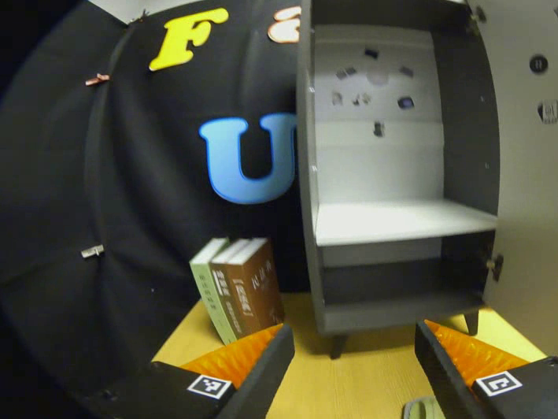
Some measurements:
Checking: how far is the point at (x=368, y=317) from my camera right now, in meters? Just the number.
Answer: 0.426
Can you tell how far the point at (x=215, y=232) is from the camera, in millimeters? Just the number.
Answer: 852
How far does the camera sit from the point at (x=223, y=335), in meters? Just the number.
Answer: 0.536
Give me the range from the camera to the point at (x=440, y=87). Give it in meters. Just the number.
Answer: 0.536
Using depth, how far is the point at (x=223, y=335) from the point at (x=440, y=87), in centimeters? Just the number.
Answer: 95.8
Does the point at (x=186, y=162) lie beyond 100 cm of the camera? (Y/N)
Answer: N
